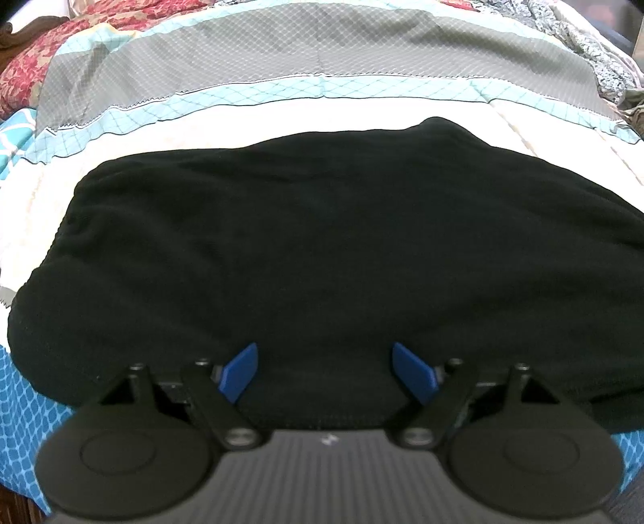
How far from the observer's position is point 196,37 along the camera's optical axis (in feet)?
1.28

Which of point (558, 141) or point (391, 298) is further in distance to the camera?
point (558, 141)

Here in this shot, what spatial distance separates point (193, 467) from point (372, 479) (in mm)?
35

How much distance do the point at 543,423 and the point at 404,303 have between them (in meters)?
0.11

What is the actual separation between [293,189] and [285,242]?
0.149 ft

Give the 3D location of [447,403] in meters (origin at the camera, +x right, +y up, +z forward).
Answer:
(0.032, -0.035, 0.072)

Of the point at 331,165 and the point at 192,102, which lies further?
the point at 192,102

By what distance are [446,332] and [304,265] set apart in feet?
0.28

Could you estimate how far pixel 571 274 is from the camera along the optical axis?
0.16 meters

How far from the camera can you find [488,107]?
0.31 m

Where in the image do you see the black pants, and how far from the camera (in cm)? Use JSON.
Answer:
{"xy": [322, 242], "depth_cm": 17.8}

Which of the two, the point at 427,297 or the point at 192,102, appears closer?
the point at 427,297

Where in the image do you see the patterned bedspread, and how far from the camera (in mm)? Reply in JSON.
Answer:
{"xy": [257, 68], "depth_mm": 378}

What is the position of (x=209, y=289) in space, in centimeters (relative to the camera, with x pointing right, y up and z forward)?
(-6.8, -0.8, 16.2)

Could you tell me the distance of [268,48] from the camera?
404mm

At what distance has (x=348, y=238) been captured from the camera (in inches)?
7.09

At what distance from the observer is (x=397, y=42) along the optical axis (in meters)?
0.42

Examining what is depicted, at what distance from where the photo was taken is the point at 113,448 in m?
0.05

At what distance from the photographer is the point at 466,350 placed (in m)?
0.14
